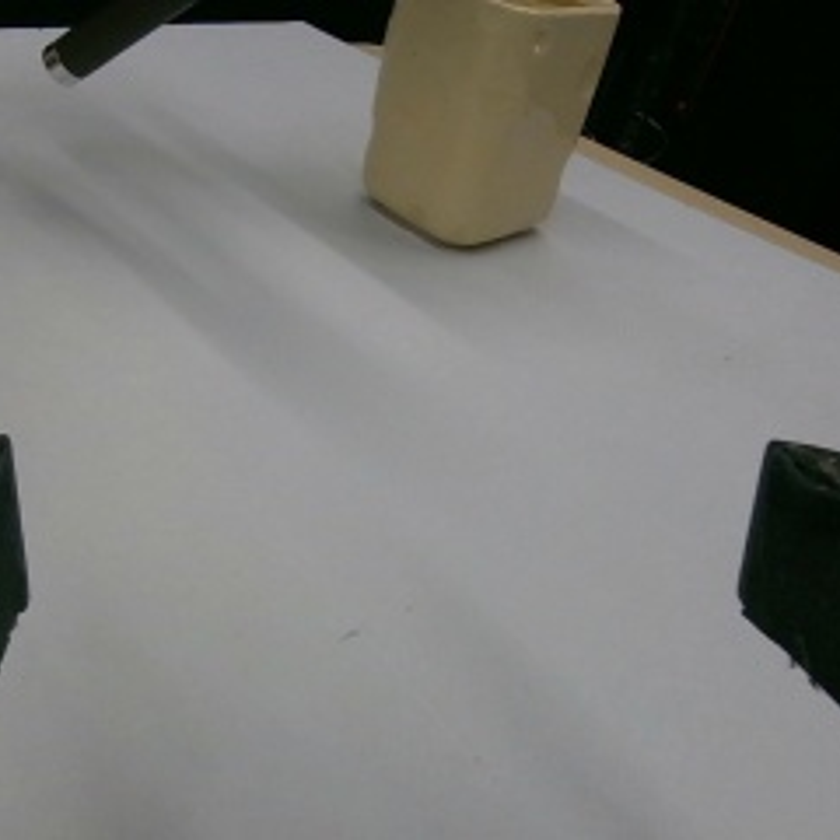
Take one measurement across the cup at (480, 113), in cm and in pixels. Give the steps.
Actual size ≈ 9.7 cm
Opposite edges: (375, 94), (578, 132)
Size in pixels = √((578 − 375)² + (132 − 94)²) = 207 px
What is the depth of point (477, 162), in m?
0.339
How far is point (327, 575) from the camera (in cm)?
20.6
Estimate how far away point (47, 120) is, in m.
0.436
